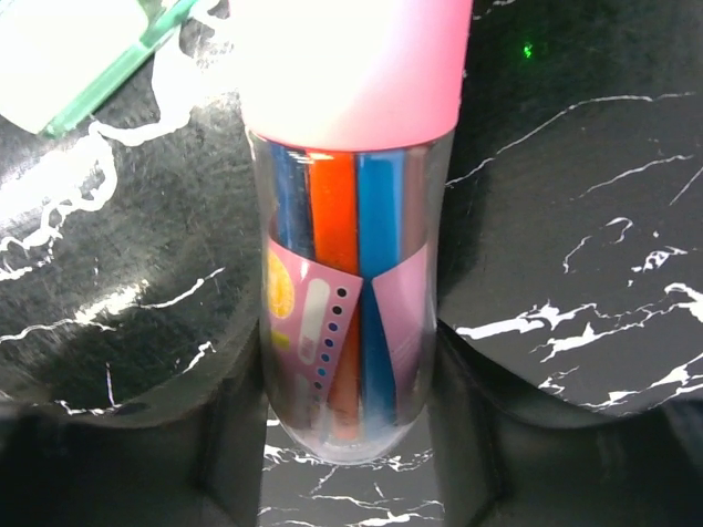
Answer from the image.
Question: If I'm looking through this camera, how far away is the point at (47, 311)?
Answer: 6.6 inches

Question: Please compare the point at (212, 268) and the pink cap at (353, 81) and say which is nearer to the camera.
Answer: The pink cap at (353, 81)

Question: Depth check: which is nearer the camera, the point at (397, 291) or the point at (557, 246)?
Answer: The point at (397, 291)

Question: Estimate the distance from the camera to the point at (246, 220).
Answer: 5.2 inches

Question: What's the camera depth reading for the point at (79, 157)?
Answer: 5.0 inches

Question: Estimate how far from the lens the point at (482, 168) is.
Answer: 4.5 inches

Question: Measure how far the pink cap at (353, 81) and the point at (557, 246) are from each other.
Answer: 3.4 inches

